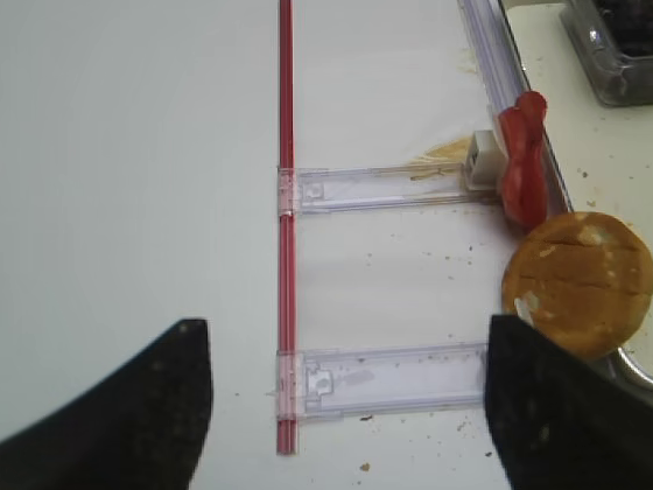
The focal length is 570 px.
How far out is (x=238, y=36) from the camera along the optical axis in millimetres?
500

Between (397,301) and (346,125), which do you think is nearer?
(397,301)

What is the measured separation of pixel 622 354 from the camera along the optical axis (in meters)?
0.30

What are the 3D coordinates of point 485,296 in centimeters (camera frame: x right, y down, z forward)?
(10.0, 3.2, 35.6)

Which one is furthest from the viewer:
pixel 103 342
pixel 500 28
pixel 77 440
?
pixel 500 28

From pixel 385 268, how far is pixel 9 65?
14.67 inches

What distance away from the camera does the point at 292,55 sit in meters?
0.48

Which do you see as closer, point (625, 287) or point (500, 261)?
point (625, 287)

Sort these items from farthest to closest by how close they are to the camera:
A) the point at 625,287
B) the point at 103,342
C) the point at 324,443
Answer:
the point at 103,342 > the point at 324,443 > the point at 625,287

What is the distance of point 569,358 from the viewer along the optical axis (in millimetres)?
96

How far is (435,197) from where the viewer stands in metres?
0.40

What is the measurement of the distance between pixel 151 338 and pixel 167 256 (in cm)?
5.8

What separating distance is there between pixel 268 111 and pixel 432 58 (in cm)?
14.4

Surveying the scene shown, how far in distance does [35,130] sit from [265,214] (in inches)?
8.01

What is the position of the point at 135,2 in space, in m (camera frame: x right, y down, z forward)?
(-0.177, -0.225, 0.534)

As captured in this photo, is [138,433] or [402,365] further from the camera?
[402,365]

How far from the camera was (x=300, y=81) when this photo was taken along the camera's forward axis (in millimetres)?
467

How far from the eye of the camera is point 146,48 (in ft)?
1.64

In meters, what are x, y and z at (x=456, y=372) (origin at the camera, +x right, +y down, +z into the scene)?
(0.076, 0.074, 0.333)

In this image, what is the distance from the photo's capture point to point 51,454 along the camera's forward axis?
0.233 ft

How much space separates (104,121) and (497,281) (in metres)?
0.32

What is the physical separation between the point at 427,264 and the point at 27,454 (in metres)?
0.32

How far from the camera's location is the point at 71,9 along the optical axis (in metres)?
0.53
